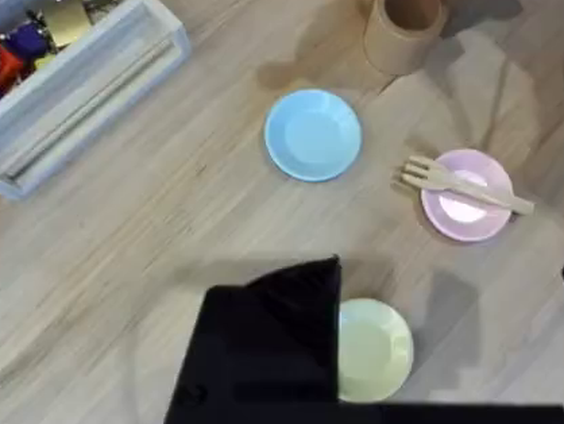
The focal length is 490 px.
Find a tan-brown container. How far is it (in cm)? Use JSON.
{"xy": [408, 14], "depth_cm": 41.5}
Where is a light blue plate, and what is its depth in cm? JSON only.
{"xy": [312, 122], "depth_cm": 41.4}
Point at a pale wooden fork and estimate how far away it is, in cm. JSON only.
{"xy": [425, 174], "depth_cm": 40.4}
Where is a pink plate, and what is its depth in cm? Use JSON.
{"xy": [468, 219], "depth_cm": 41.4}
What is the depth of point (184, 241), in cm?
39.1
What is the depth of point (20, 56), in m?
0.377
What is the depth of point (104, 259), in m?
0.382
